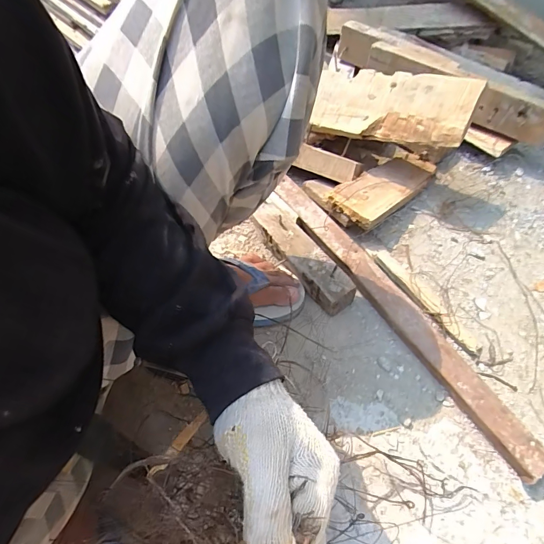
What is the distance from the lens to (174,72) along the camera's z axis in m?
0.278

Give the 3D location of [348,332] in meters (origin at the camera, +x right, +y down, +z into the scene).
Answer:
(0.109, 0.087, 0.510)

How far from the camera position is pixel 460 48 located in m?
0.692

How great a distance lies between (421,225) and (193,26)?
17.44 inches

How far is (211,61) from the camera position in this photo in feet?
0.896

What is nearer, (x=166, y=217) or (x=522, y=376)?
(x=166, y=217)

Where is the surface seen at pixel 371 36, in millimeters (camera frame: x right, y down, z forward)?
(181, -413, 700)

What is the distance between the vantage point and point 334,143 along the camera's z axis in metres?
0.666

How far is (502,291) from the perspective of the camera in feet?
1.669

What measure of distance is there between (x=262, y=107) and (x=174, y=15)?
80 millimetres

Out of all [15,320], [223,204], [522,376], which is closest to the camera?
[15,320]

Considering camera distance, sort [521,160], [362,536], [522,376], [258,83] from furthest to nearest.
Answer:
1. [521,160]
2. [522,376]
3. [362,536]
4. [258,83]

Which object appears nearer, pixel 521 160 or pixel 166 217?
pixel 166 217

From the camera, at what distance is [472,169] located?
636mm

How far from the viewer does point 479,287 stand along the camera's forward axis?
517 millimetres

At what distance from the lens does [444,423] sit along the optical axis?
0.423 metres

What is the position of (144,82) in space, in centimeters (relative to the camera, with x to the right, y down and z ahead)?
(-8.9, -13.1, 28.6)

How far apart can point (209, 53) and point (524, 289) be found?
49.9 centimetres

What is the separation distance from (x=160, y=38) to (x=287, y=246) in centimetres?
30.3

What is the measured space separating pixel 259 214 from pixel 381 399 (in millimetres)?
322

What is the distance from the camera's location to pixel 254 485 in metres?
0.200

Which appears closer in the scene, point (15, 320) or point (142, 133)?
point (15, 320)

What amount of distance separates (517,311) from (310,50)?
17.08 inches
